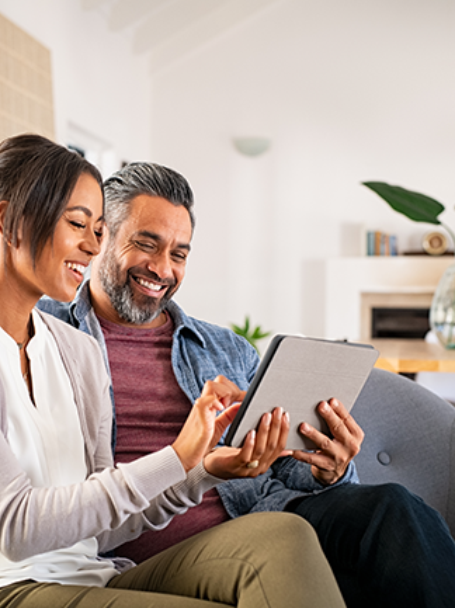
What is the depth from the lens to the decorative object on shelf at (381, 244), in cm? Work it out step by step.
Edges: (366, 243), (397, 243)
Physical size parallel to the image plane ~ 23.1 cm
Size in pixels = 397 - 366 = 31 px
Focal length ~ 790 px
Distance from the camera = focal length * physical size / size in pixels = 790 * 23.1 / 31 = 588.7 cm
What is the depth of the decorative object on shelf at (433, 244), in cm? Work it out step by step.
Edges: (421, 243), (448, 243)
Physical size parallel to the image plane ~ 19.7 cm
Size in pixels = 448 - 421 = 27 px
Distance from the camera = focal length * physical size / size in pixels = 790 * 19.7 / 27 = 576.4 cm
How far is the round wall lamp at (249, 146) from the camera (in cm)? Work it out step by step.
Edges: (232, 143), (271, 143)
Physical size parallel to the image plane ~ 30.3 cm
Size in pixels = 271 - 232 = 39 px
Distance from the camera = focal length * physical size / size in pixels = 790 * 30.3 / 39 = 613.8 cm
